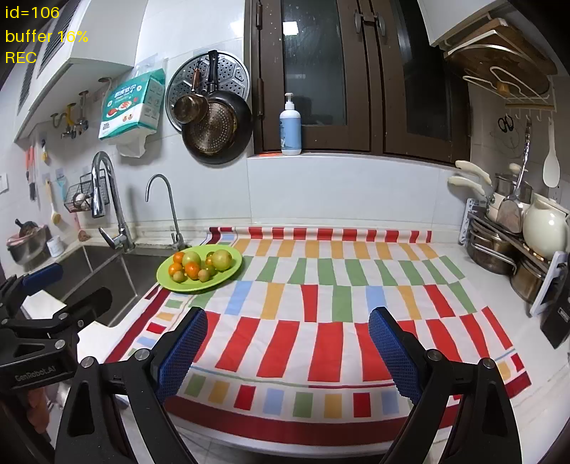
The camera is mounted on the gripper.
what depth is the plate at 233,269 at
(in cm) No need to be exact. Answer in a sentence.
The depth is 48 centimeters.

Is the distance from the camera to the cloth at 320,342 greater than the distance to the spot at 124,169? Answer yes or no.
no

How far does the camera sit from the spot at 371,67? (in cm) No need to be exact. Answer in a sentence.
I'd estimate 47 centimeters.

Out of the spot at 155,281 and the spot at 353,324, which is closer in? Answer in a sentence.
I'd say the spot at 353,324.

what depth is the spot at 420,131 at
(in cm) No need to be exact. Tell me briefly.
Maybe 54 centimeters.

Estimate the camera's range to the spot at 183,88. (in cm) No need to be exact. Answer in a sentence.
The camera is 50 centimeters from the spot at 183,88.

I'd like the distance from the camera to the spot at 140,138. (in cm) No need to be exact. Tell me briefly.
52 centimeters, roughly.

